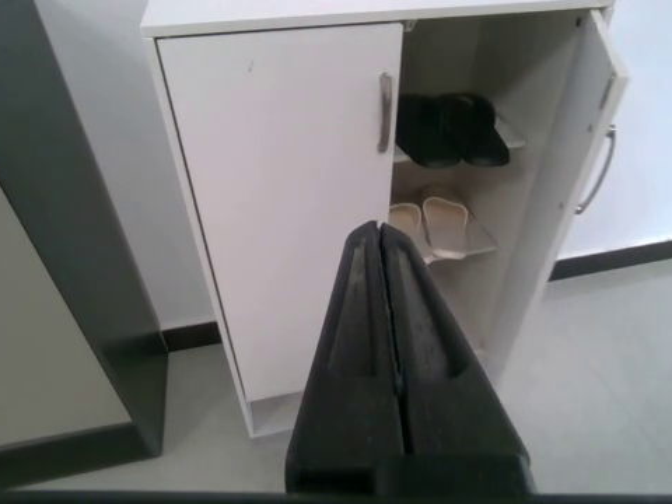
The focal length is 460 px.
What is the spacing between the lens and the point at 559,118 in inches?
22.77

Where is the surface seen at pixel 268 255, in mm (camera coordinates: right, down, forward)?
(-89, 5, 598)

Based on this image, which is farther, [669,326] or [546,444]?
[669,326]

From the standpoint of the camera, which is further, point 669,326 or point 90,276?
point 669,326

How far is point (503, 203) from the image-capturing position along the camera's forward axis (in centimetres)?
73.7

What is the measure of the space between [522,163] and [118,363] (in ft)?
2.194

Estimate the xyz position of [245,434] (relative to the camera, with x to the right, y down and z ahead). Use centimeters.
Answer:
(-17.7, 35.6, 89.6)

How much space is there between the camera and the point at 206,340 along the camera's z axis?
1.041 meters

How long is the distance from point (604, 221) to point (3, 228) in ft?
4.021

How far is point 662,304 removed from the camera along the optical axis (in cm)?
112.4

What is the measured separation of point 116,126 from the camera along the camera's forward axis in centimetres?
72.0

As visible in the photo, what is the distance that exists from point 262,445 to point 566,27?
82.8cm

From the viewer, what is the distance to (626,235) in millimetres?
1216

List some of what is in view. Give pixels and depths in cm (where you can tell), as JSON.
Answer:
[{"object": "black slippers", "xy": [457, 129], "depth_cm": 64.9}, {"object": "black-sided cabinet", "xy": [79, 210], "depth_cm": 64.2}, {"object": "cream slippers", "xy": [438, 228], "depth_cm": 80.4}, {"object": "white cabinet", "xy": [314, 11]}]

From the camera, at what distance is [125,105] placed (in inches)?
27.67

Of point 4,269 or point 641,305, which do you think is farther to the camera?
point 641,305

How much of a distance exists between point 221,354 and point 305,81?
0.717 metres

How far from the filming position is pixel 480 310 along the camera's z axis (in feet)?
2.830
